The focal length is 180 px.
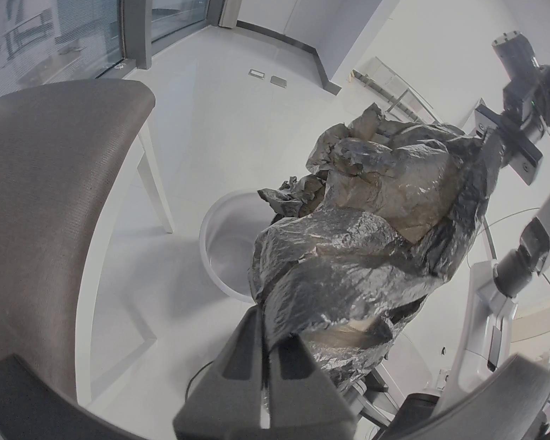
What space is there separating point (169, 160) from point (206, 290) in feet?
1.56

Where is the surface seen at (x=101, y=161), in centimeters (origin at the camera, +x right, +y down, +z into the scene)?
(-13.2, -4.4, 9.9)

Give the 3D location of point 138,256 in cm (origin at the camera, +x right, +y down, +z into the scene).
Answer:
(-38.8, 11.1, 43.7)

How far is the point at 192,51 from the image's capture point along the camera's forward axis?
0.96m

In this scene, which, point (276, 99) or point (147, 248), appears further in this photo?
point (276, 99)

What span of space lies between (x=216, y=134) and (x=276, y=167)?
0.30 metres

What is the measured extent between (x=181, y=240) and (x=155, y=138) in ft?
1.47

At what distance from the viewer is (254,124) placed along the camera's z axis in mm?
825

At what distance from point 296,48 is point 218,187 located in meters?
2.43

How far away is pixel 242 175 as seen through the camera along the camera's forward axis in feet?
2.23

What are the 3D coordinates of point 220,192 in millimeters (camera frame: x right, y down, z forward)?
(-193, -98, 618)

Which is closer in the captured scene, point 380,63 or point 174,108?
point 174,108

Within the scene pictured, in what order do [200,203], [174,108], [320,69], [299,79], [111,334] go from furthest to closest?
[320,69]
[299,79]
[174,108]
[200,203]
[111,334]

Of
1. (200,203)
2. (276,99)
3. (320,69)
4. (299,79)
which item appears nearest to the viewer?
(200,203)

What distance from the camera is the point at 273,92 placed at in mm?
1031

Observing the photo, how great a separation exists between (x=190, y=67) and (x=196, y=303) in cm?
132.2

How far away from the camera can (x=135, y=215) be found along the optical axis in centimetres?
47.3

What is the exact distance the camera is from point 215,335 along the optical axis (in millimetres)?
440

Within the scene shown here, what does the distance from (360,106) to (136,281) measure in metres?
2.10

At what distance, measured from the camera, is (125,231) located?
17.46 inches

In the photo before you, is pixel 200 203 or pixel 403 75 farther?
pixel 403 75

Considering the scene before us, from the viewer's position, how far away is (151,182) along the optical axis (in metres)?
0.27

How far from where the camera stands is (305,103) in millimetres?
1117
